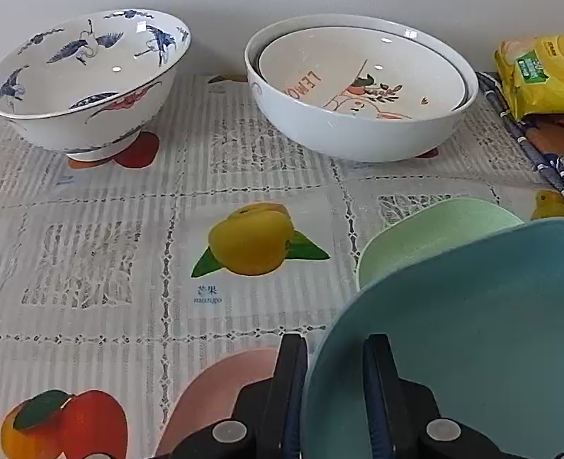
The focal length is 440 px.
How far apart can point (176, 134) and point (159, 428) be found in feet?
0.81

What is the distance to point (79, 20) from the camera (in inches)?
14.12

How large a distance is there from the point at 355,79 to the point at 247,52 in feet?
0.41

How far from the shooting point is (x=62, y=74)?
0.37 meters

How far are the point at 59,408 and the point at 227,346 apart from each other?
0.352 feet

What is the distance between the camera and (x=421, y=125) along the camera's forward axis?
0.924ft

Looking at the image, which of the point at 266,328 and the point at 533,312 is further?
the point at 266,328

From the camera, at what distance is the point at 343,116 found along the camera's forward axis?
27.7 centimetres

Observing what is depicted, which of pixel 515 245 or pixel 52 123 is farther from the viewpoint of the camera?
pixel 52 123

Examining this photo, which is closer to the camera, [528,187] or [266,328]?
[266,328]

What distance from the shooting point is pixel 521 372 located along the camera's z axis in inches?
5.08

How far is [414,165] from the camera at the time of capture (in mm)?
350

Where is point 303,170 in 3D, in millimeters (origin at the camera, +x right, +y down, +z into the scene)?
(17, -46, 341)

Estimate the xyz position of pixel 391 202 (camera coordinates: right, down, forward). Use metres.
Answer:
(0.079, -0.020, 0.311)

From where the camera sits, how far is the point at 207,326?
0.824 ft

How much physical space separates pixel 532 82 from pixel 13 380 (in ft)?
1.61

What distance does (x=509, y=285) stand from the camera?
0.14m
